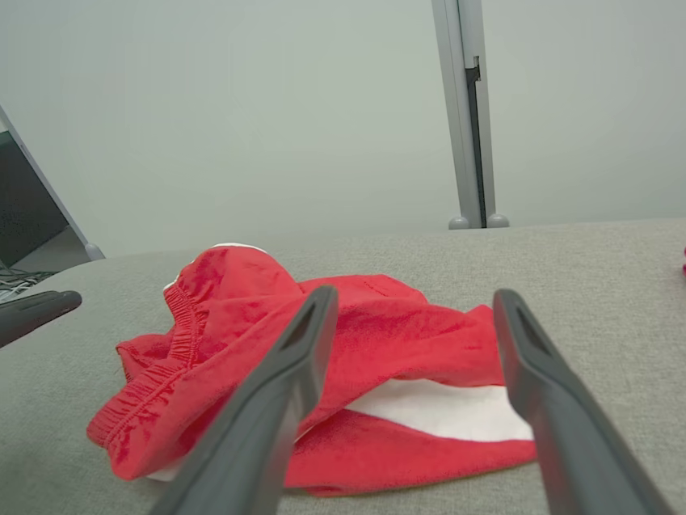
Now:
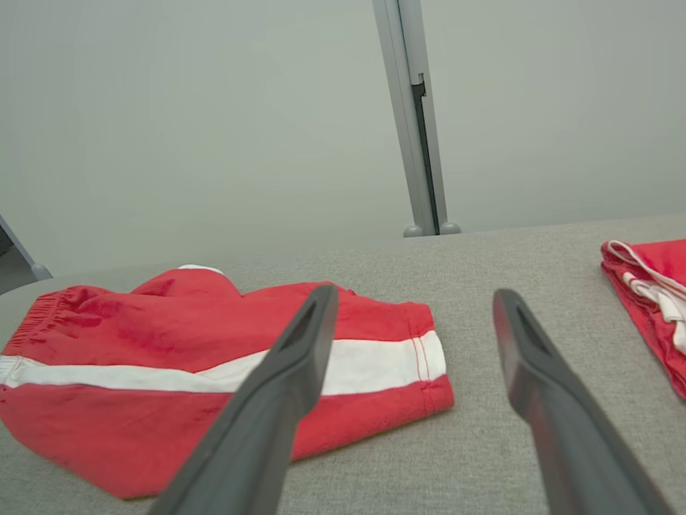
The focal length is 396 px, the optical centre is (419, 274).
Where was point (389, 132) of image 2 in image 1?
[440, 119]
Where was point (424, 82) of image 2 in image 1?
[479, 66]
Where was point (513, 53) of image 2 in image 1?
[577, 35]
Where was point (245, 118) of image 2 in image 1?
[293, 103]
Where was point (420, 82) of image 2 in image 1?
[475, 66]
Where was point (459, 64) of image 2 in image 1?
[517, 46]
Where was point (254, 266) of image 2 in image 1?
[303, 254]
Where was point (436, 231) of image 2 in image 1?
[483, 224]
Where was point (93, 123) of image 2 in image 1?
[146, 107]
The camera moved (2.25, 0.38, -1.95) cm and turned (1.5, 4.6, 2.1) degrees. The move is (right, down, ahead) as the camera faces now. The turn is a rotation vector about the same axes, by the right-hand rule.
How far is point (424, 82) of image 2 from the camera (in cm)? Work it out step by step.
Same point in image 1: (479, 66)
Lens distortion: small
With the camera's turn undone = (479, 66) rotated by (-1.5, -4.6, -2.1) degrees = (439, 79)
Shift in x = 439 - 424 = 15 px
Pixels from centre = 439 - 419 = 20 px
Depth = (focal length × move right - pixels from centre × move ahead) / shift = (396 × 2.25 - 20 × (-1.95)) / 15 = (891 - (-39)) / 15 = 930 / 15 = 62.0 cm
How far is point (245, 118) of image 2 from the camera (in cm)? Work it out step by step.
Same point in image 1: (293, 103)
Lens distortion: small
With the camera's turn undone = (293, 103) rotated by (-1.5, -4.6, -2.1) degrees = (252, 116)
Shift in x = 252 - 245 = 7 px, too small to triangulate
Depth ≈ 68.9 cm
